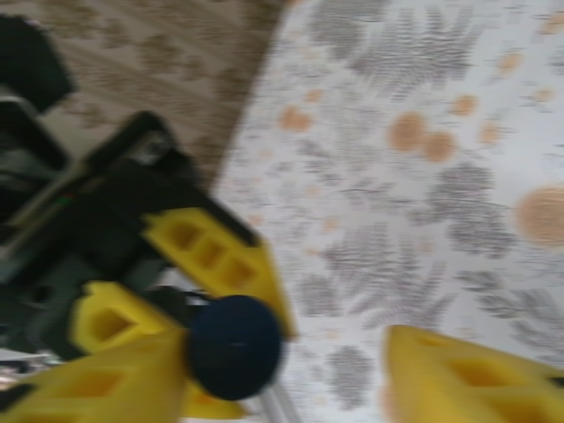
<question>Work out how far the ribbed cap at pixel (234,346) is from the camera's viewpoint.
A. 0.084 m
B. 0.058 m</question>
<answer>A. 0.084 m</answer>
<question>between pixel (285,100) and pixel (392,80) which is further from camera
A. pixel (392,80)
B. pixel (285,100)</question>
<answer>B. pixel (285,100)</answer>
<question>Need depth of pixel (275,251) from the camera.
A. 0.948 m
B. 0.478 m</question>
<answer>B. 0.478 m</answer>
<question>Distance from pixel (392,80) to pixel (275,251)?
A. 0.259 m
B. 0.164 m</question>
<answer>A. 0.259 m</answer>
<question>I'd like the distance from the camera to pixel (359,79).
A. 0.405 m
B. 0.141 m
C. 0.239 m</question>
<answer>A. 0.405 m</answer>
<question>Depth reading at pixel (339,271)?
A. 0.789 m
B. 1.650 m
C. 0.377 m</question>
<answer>C. 0.377 m</answer>
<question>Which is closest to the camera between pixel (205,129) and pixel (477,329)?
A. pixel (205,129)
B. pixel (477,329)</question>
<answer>B. pixel (477,329)</answer>
